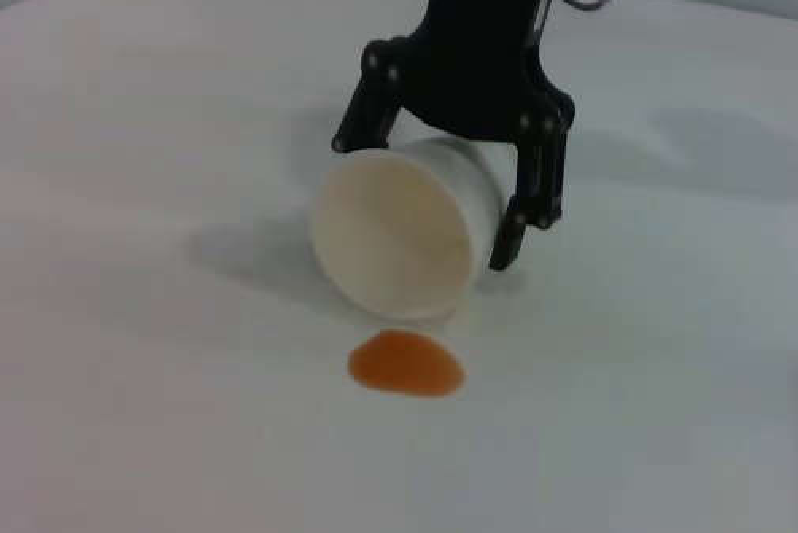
The breadth of the cup located at [398, 236] is about 80 millimeters.
In this image, the depth of the cup located at [398, 236] is roughly 398 millimeters.
